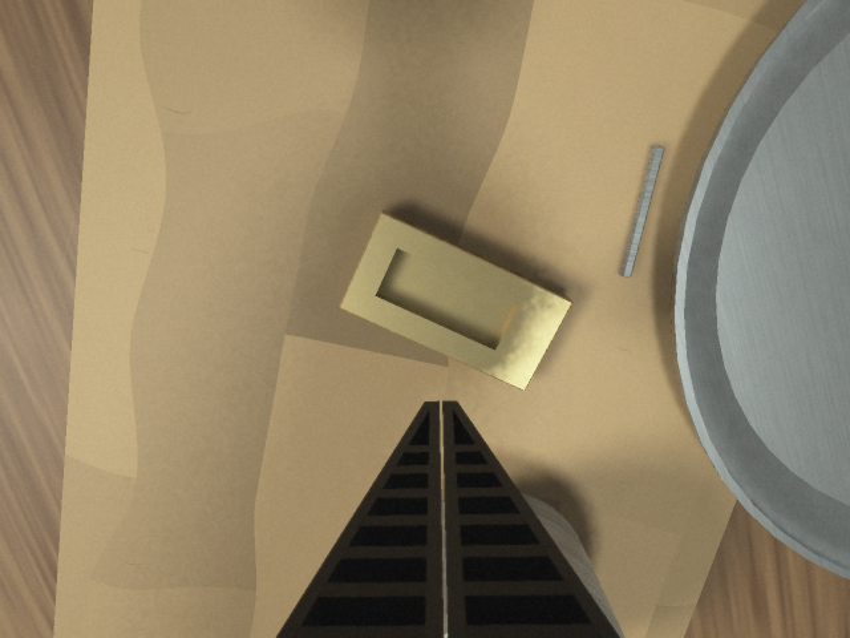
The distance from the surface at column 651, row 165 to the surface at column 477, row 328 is 7.7 cm.
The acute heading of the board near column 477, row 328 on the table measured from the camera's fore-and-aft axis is 65 degrees.
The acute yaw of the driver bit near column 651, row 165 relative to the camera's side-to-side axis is 80 degrees.
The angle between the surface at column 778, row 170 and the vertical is 90 degrees.
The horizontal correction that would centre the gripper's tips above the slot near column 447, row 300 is 1.7 cm.
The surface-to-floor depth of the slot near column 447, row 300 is 0.6 cm.
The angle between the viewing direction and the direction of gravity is 14 degrees.
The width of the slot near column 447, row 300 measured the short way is 1.7 cm.
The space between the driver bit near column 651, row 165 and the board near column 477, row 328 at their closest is 1.9 cm.
